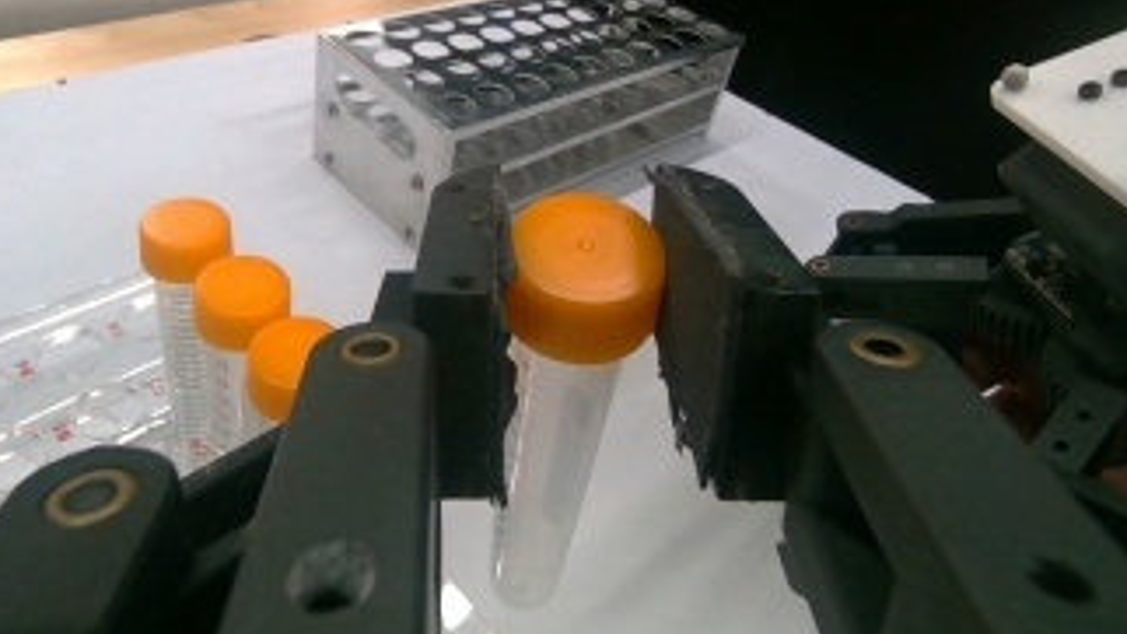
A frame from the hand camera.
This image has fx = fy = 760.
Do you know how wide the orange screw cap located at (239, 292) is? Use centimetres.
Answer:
2.0 centimeters
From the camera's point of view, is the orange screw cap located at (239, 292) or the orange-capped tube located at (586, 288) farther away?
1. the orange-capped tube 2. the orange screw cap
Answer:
2
